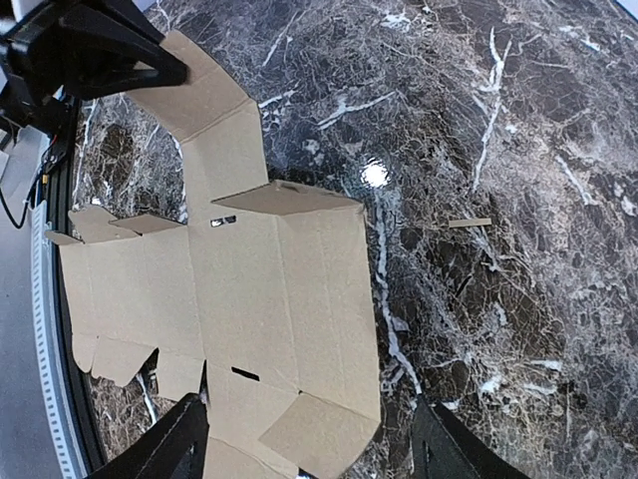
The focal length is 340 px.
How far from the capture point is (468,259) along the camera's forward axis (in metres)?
0.21

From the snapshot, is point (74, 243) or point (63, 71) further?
point (74, 243)

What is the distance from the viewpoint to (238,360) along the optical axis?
22.5 cm

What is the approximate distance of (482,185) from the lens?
21.8 centimetres

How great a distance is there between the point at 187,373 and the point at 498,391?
23.5cm

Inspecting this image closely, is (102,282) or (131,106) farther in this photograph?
(131,106)

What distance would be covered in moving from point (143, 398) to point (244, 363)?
0.471ft

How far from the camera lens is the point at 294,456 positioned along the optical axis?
0.472ft

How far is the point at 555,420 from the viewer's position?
161 mm

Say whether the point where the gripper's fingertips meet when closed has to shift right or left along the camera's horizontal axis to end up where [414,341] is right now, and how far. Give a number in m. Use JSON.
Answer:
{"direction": "right", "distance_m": 0.068}

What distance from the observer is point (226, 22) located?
1.217 feet

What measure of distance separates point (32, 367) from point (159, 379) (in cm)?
28.9

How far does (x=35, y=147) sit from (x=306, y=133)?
1.980 ft

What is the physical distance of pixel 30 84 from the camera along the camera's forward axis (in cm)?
13.9

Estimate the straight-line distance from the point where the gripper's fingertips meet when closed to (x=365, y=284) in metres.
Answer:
0.07

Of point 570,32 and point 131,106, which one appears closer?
point 570,32

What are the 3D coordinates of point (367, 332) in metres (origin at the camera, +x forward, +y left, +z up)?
(0.153, -0.027, -0.043)

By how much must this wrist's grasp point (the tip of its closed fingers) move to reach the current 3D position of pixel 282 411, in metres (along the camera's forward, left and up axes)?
(0.104, 0.017, -0.056)

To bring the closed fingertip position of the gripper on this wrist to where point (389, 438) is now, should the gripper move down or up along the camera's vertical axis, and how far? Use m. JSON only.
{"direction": "down", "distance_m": 0.081}

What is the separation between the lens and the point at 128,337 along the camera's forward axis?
0.29 meters

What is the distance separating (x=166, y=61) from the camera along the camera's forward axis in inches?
6.30

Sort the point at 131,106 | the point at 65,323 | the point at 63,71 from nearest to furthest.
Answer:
the point at 63,71, the point at 65,323, the point at 131,106

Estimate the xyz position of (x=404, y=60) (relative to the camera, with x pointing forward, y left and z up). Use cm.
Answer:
(26.5, -8.3, 15.8)

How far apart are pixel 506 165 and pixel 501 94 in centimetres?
6.4

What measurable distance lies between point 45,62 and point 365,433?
0.866ft

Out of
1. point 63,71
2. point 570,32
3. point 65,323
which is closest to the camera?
point 63,71

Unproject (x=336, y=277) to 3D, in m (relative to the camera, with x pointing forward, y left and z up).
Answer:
(0.160, -0.013, -0.018)
